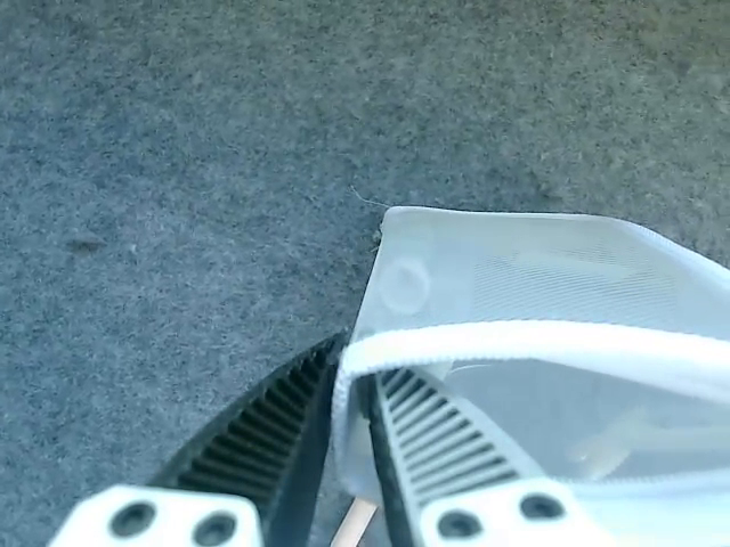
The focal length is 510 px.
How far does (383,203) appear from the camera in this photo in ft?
1.009

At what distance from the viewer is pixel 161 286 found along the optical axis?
0.296 m

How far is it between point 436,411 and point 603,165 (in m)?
0.266

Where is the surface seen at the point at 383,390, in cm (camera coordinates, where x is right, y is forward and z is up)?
(0.4, 11.2, -2.5)

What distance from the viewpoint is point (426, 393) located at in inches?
4.32

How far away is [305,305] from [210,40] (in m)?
0.180

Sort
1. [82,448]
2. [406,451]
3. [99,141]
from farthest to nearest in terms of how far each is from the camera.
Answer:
[99,141]
[82,448]
[406,451]

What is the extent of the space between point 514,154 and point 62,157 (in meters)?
0.273

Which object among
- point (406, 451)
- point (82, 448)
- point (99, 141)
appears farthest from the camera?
point (99, 141)

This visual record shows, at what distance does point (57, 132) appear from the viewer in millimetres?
312

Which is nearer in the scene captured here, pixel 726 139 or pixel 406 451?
pixel 406 451

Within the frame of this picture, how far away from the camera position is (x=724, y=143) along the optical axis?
1.047 ft

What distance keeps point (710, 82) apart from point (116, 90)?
1.224 feet

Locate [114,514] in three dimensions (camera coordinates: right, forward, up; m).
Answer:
(-0.036, 0.073, -0.034)

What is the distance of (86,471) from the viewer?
276mm

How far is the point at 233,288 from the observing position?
0.296 m

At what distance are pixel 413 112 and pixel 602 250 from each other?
0.138 metres

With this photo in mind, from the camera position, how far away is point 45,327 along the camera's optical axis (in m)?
0.290

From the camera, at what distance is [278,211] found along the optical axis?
30.5 centimetres

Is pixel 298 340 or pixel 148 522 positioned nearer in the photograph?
pixel 148 522

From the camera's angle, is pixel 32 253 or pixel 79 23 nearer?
pixel 32 253

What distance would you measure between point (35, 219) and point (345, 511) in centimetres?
24.3

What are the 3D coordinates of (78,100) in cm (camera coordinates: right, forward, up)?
(-17.6, 31.6, 10.7)
